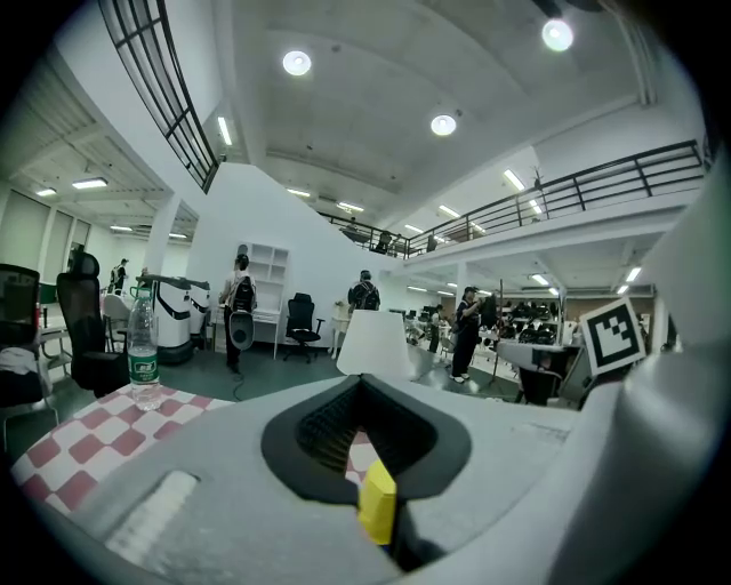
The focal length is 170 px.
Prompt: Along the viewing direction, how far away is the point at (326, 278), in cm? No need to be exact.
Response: 348 cm

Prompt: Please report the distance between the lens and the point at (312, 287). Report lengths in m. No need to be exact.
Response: 3.34 m

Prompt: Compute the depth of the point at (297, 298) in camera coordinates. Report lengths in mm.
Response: 3145 mm

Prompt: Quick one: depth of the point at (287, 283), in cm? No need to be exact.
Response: 312 cm

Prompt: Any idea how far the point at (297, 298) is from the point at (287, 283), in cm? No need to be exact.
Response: 34 cm

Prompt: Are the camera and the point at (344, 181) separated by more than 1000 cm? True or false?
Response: false

